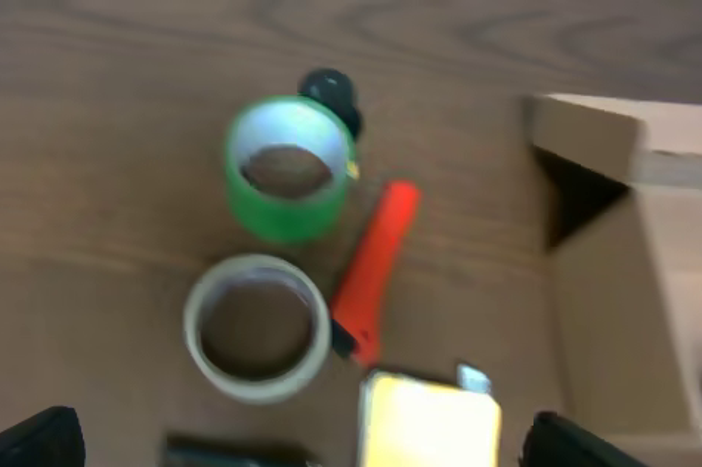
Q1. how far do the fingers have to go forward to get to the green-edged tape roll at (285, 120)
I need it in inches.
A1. 11.2

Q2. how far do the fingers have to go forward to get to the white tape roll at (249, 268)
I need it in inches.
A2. 8.7

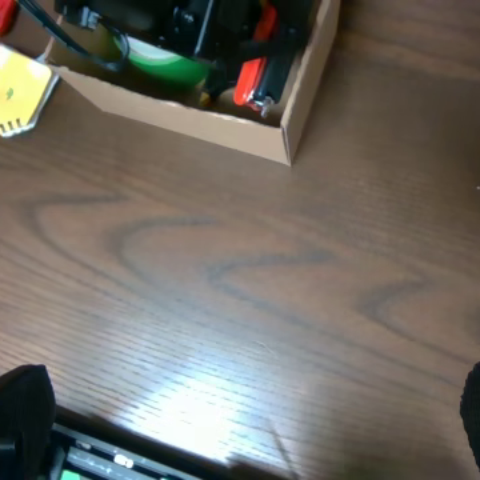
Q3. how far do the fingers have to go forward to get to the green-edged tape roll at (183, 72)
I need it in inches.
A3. 12.3

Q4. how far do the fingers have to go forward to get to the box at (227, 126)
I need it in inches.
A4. 9.9

